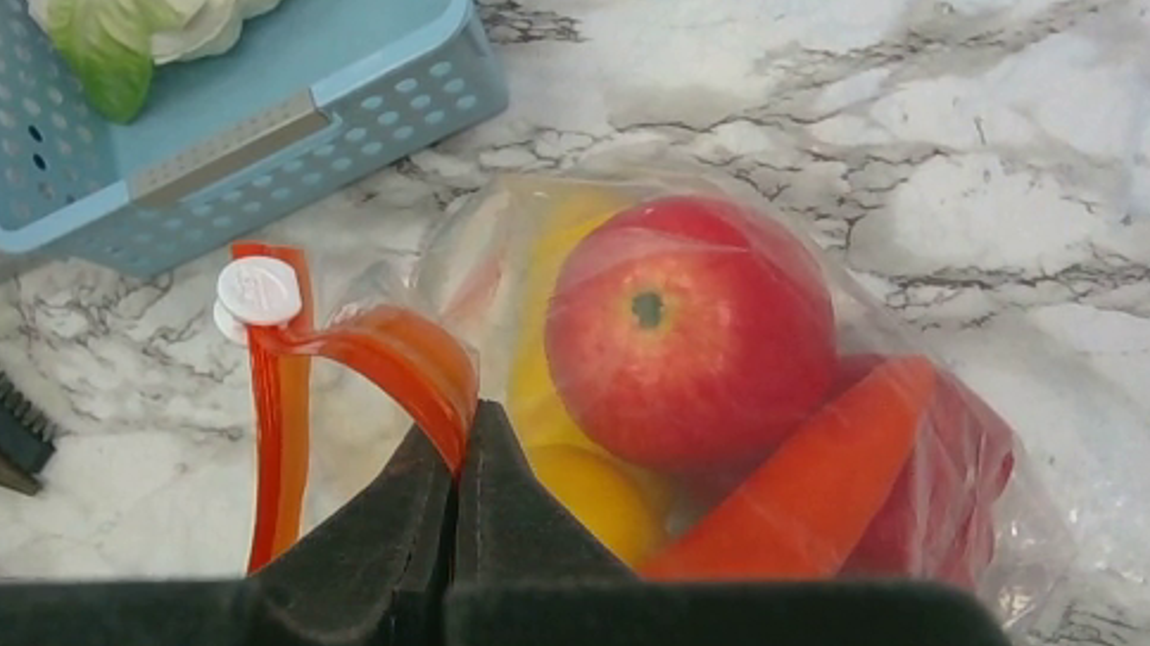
The span of the red apple at (x=692, y=350) from edge to edge is 8.1 cm.
Of the blue lattice basket and the red apple at (x=692, y=350), the one with the larger depth is the blue lattice basket.
The scene depth at the carrot at (x=792, y=523) is 23.4 cm.
From the viewpoint of this photo, the yellow fruit at (x=590, y=485) is 25.8 cm away.
